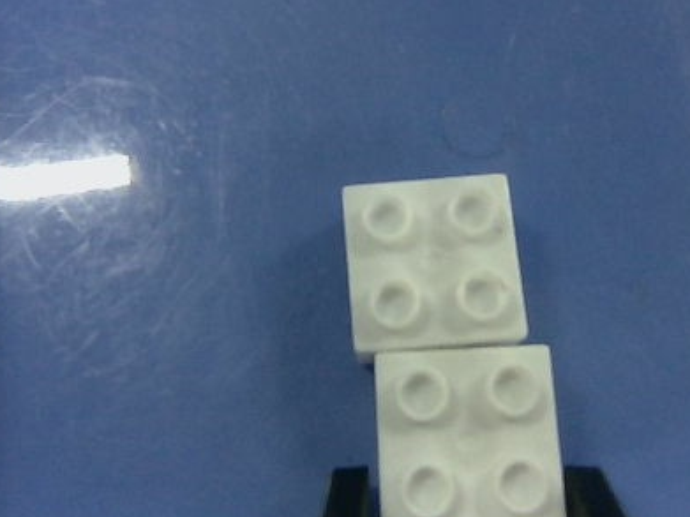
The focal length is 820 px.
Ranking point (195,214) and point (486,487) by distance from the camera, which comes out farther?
point (195,214)
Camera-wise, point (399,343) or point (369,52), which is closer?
point (399,343)
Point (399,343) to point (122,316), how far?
2.4 inches
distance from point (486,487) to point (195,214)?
3.3 inches
